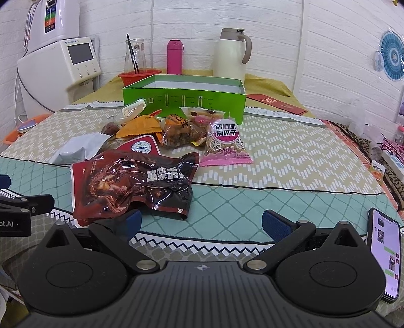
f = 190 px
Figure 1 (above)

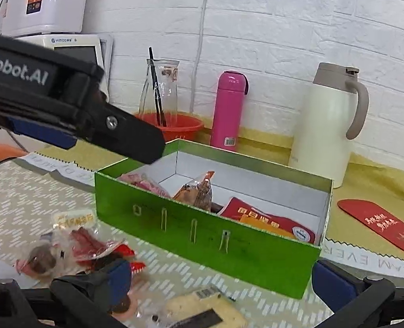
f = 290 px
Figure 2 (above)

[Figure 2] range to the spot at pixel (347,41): 586 mm
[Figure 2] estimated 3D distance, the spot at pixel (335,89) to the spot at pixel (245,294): 439 mm
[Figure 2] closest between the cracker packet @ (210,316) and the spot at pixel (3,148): The cracker packet @ (210,316)
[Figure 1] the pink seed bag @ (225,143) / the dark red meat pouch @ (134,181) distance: 138 mm
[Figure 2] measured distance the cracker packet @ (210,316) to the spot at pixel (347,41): 640 mm
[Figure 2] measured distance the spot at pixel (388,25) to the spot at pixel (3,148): 1102 mm
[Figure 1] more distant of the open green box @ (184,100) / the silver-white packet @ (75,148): The open green box
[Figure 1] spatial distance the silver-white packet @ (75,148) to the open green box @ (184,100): 237 mm
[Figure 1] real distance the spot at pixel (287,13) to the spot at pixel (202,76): 542 mm
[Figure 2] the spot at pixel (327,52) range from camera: 615 mm
